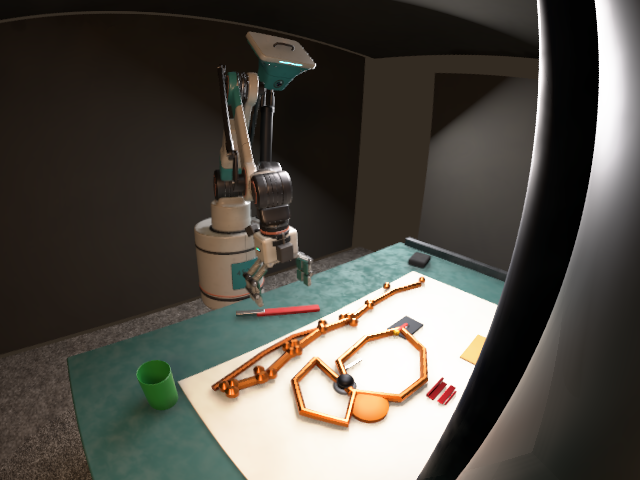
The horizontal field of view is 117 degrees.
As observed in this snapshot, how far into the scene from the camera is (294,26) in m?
2.111

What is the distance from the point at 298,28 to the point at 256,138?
1.007 metres

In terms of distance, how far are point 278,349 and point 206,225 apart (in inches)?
25.36

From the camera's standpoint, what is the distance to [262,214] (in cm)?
62.0

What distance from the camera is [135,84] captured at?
168.7 centimetres

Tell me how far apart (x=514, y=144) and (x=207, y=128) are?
2379 mm

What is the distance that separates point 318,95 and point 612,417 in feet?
10.195

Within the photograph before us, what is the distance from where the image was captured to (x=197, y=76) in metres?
1.973

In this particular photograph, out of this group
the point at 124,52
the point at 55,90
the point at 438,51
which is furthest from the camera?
the point at 438,51

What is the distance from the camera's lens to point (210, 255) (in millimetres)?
1166

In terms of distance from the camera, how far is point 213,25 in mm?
1893

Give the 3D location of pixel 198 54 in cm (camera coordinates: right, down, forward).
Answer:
(-89.4, -136.5, 191.2)

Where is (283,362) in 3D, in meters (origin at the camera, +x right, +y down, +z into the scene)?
(-0.098, 0.328, 0.794)

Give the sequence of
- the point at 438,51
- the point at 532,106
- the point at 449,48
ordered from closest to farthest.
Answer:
the point at 532,106 → the point at 449,48 → the point at 438,51

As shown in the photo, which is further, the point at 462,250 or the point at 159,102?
the point at 462,250

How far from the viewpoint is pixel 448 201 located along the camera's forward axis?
260.8 centimetres

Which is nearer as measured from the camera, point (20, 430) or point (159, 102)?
point (20, 430)

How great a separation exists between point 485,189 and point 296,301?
198.8cm

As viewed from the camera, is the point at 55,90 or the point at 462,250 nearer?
the point at 55,90

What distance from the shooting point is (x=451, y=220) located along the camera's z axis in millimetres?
2624

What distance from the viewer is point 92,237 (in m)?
1.787

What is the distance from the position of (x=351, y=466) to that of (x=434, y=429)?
0.714 feet

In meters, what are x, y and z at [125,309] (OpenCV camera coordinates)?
(-1.520, 0.543, 2.089)
